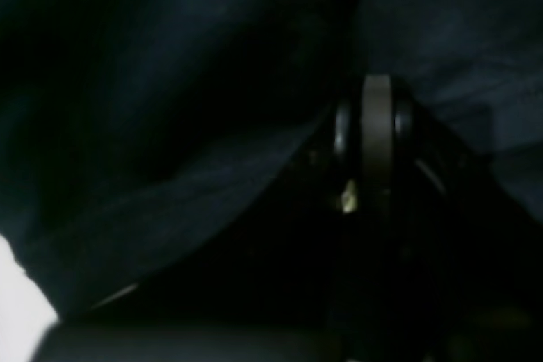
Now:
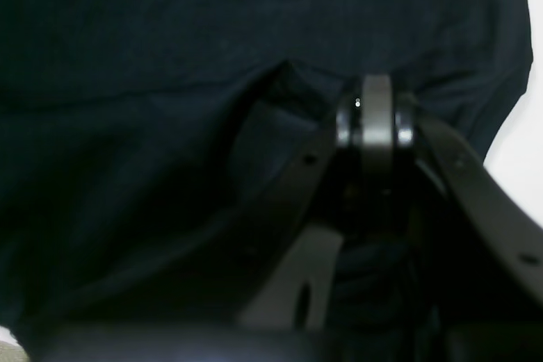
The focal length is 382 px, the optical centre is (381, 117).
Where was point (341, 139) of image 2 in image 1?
on the gripper
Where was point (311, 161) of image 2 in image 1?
on the gripper
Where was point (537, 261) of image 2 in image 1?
on the gripper
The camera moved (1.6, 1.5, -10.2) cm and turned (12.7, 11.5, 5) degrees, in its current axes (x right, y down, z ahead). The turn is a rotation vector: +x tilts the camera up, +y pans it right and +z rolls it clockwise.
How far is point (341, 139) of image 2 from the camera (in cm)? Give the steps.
Same point in image 1: it moves with the camera, so can't triangulate
Depth by eye ≈ 9.3 cm
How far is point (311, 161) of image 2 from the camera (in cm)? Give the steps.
Same point in image 1: it moves with the camera, so can't triangulate
Depth by eye ≈ 8.5 cm
